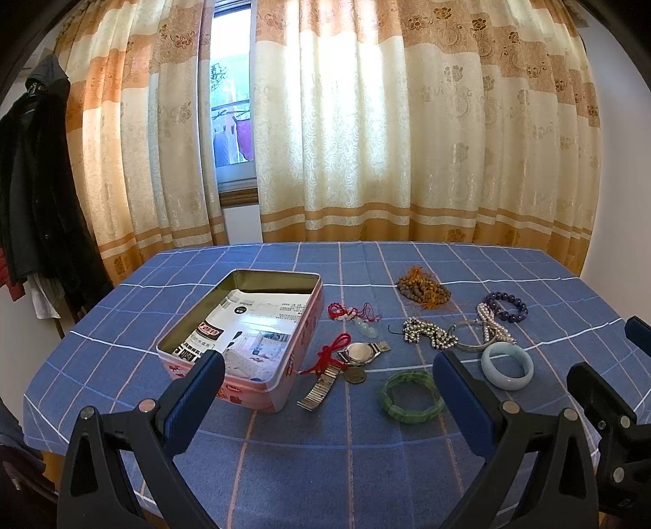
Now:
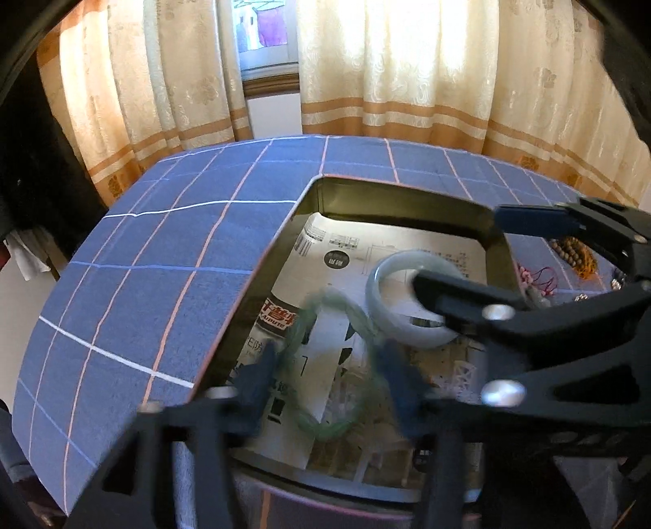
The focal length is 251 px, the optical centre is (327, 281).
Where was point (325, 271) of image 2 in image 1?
[233, 314]
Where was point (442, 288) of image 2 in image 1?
moved
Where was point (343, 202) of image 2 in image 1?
[250, 283]
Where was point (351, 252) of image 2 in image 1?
[248, 307]
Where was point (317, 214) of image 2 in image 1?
[237, 290]
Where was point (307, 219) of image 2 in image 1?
[229, 292]
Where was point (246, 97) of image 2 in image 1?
[223, 206]
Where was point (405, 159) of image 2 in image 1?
[306, 256]
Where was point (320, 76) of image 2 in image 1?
[272, 192]
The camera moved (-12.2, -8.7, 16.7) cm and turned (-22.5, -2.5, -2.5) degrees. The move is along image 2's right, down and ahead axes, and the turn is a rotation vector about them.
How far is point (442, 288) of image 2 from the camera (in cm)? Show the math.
In image 1: it moved, so can't triangulate
Depth ≈ 9.0 cm
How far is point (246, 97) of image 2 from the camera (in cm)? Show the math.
In image 1: (223, 206)
Lens distortion: too large to triangulate
Depth ≈ 59.7 cm
